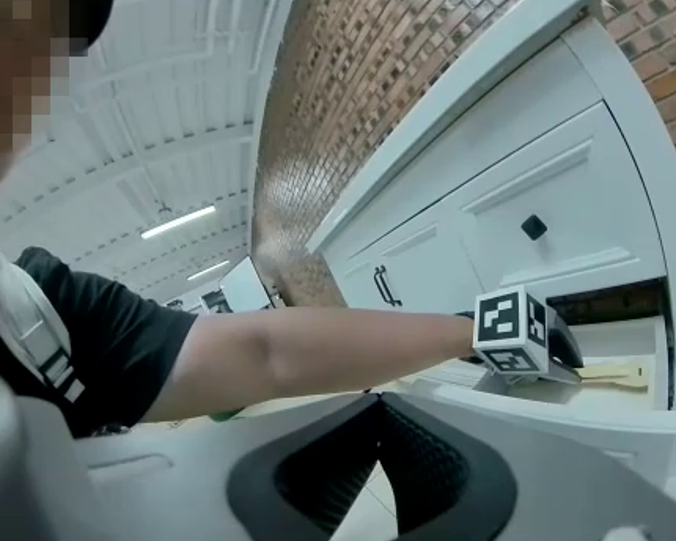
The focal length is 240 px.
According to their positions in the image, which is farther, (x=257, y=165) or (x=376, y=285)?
(x=257, y=165)

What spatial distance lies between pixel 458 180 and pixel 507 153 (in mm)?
96

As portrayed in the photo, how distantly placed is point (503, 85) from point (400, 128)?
18.5 cm

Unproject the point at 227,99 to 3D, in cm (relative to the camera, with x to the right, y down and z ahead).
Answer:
(-126.0, -183.6, 223.1)

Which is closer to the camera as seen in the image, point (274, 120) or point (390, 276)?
point (390, 276)

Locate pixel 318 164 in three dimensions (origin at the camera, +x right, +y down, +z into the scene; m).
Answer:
(-0.162, -0.795, 1.724)

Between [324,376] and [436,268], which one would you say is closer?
[324,376]

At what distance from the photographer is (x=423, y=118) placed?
0.33 meters

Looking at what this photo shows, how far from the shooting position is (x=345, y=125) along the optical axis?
1.28 m

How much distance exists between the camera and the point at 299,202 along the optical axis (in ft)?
7.47

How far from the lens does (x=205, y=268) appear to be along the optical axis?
5129 millimetres

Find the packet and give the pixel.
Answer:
(624,375)

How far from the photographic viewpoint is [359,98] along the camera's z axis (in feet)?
3.57

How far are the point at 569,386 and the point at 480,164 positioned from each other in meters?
0.38

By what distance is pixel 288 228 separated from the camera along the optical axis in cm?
290.0

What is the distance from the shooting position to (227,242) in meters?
4.86

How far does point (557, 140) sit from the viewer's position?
198 millimetres

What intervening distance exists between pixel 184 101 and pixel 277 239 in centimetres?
215.7
